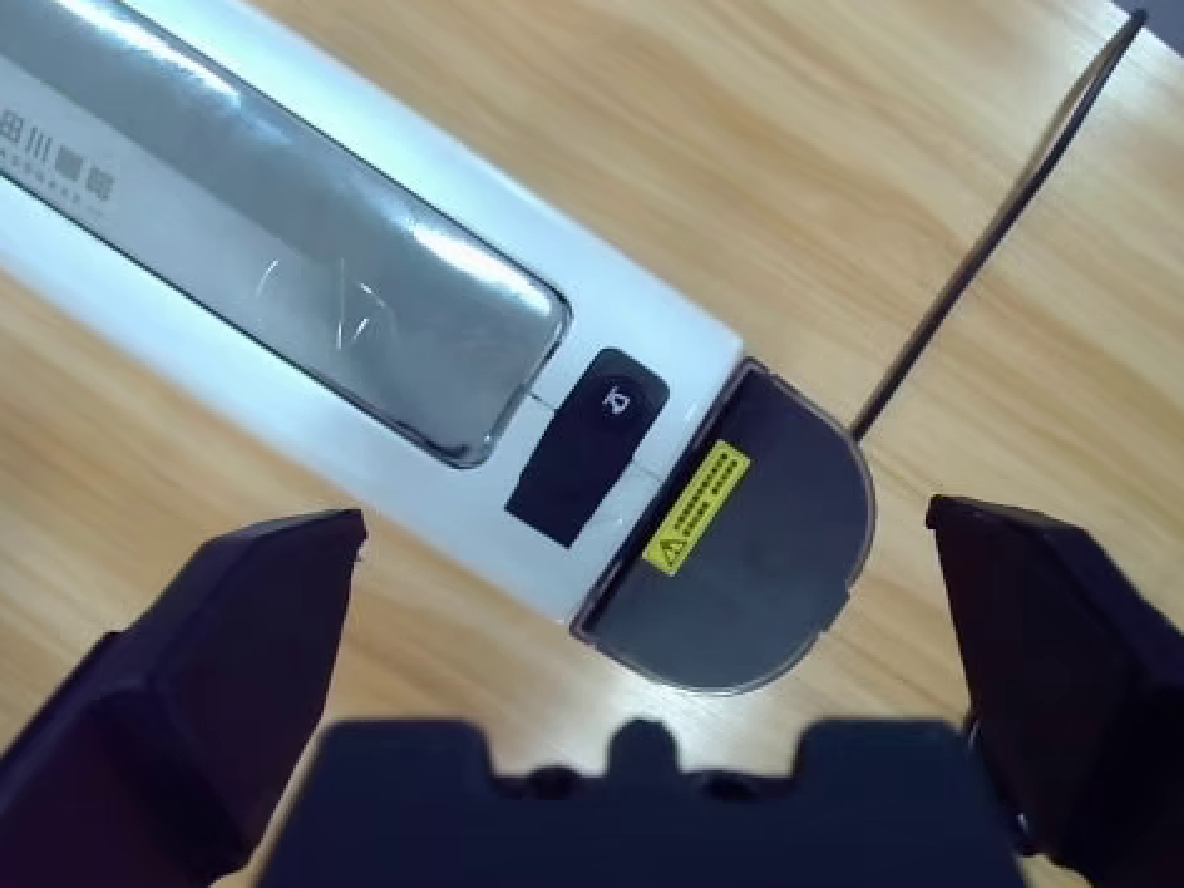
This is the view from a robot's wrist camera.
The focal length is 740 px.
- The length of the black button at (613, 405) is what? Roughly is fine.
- 47 millimeters
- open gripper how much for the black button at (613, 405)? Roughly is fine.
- 21 millimeters
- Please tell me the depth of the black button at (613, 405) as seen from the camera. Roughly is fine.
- 179 millimeters
